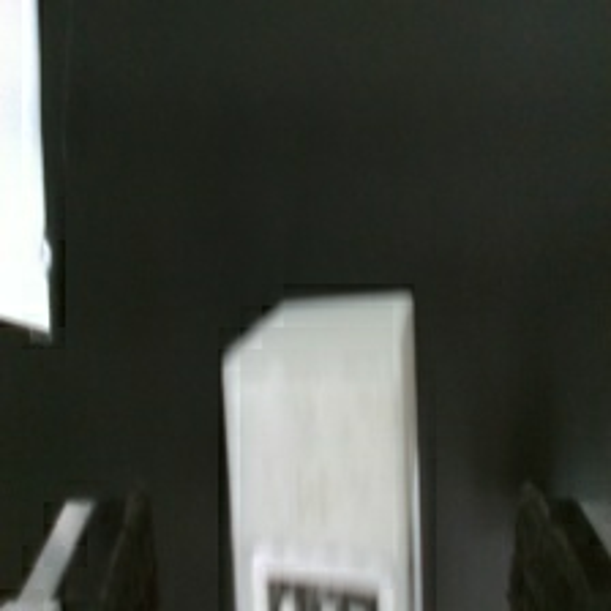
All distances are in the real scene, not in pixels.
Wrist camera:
Operator: Measure the point at 197,238 to the point at 557,265, straight line. Answer in a sentence.
Robot: distance from the point at 197,238 to the point at 557,265 is roughly 3.1 in
Operator: Measure the point at 298,230 to the point at 181,91, straight line. Answer in a sentence.
Robot: distance from the point at 298,230 to the point at 181,91 is roughly 1.4 in
Operator: Measure the point at 50,244 to the point at 355,383, straight line. Answer in a sentence.
Robot: distance from the point at 50,244 to the point at 355,383 is roughly 3.8 in
Operator: Under 11 in from the camera, the point at 50,244?
Robot: yes
Operator: Could you estimate how far the point at 181,91 is from the camera? Answer in a sentence.
Robot: Along the camera's viewing axis, the point at 181,91 is 4.1 in out.
